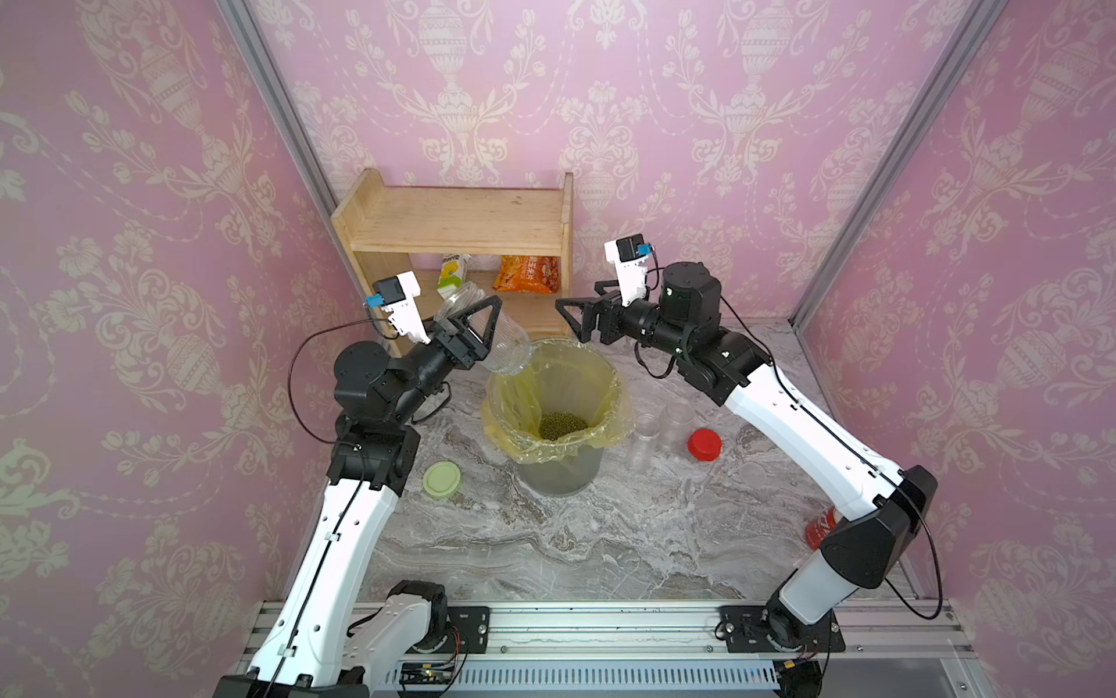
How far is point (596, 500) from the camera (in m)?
0.906
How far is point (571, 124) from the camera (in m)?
0.853
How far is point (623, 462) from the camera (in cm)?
95.3
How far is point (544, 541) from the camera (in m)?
0.855
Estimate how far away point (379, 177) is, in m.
0.863
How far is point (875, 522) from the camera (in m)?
0.411
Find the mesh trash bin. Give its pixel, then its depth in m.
(571, 473), 0.821 m
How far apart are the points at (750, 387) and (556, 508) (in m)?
0.537
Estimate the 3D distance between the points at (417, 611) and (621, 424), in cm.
41.3
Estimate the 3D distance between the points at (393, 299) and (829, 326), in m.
1.086
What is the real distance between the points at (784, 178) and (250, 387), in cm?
113.2
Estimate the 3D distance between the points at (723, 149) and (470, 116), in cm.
51.5
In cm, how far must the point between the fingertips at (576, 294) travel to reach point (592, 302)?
10.6
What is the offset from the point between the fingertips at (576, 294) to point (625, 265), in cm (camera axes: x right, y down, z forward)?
6.5, -2.5, -8.9
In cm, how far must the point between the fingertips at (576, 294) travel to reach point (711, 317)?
22.8
